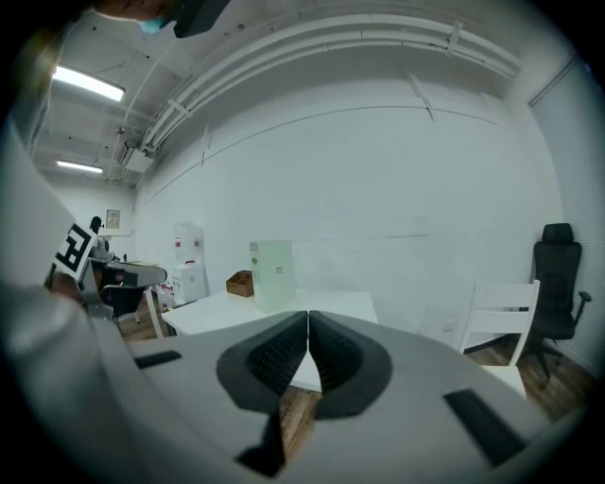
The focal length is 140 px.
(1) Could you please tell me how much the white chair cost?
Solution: Sorry, the photo can't tell me its price
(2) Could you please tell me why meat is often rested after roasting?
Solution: So it keeps its juices when sliced
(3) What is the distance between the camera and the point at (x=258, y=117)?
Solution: The estimated depth of the point at (x=258, y=117) from the camera is 121.2 centimetres.
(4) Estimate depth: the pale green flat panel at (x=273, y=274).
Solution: From the look of it, the pale green flat panel at (x=273, y=274) is 63.9 centimetres from the camera.
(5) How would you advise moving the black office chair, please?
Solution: Roll it gently by its backrest
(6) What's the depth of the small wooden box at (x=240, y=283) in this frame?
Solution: Seen from the camera, the small wooden box at (x=240, y=283) lies at a depth of 82.3 centimetres.
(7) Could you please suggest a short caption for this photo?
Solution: Gripper facing a white table indoors
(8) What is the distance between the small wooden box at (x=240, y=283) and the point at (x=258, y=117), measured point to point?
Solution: The point at (x=258, y=117) lies at a distance from the small wooden box at (x=240, y=283) of about 163.1 centimetres.
